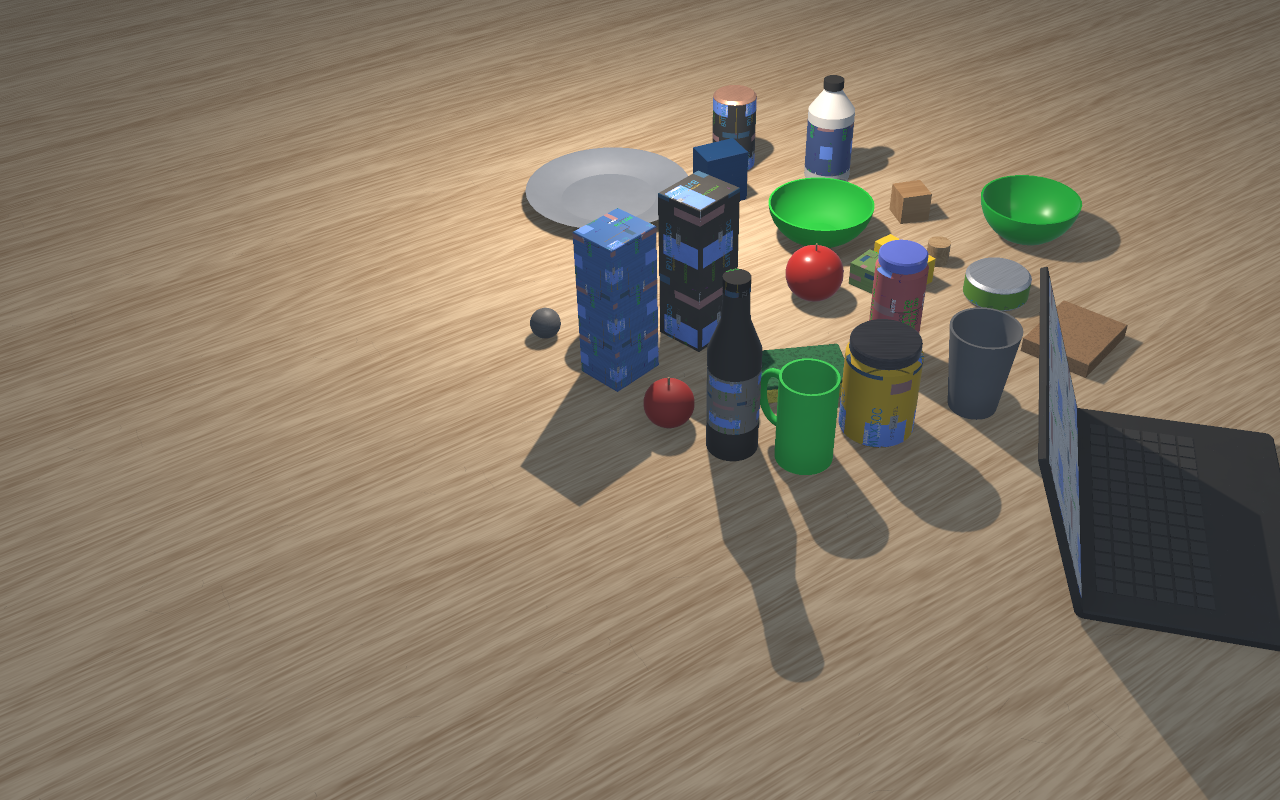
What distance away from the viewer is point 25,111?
2.164 metres

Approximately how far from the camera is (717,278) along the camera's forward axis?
1.532 metres

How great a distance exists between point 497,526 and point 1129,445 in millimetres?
713

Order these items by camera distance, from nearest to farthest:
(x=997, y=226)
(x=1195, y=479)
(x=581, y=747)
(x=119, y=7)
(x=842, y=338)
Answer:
(x=581, y=747)
(x=1195, y=479)
(x=842, y=338)
(x=997, y=226)
(x=119, y=7)

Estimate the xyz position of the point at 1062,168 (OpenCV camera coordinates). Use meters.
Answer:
(0.654, -0.359, 1.920)

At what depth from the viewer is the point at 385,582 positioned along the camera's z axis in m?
1.279

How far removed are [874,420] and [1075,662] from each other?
34.6 centimetres

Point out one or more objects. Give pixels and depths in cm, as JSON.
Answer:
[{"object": "bowl", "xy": [1029, 207], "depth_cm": 179.9}]

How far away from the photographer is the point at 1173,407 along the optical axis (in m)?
1.467

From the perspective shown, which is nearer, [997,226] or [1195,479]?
[1195,479]

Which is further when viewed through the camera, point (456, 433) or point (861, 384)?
point (456, 433)

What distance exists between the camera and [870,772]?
42.90 inches

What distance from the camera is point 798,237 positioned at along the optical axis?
1.718 meters

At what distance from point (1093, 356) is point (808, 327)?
351 millimetres

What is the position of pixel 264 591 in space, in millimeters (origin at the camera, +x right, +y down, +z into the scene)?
(-386, 197, 1273)

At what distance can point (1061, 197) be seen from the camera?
1772 millimetres

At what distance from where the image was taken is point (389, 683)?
117.8 cm

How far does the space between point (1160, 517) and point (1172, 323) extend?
0.391m
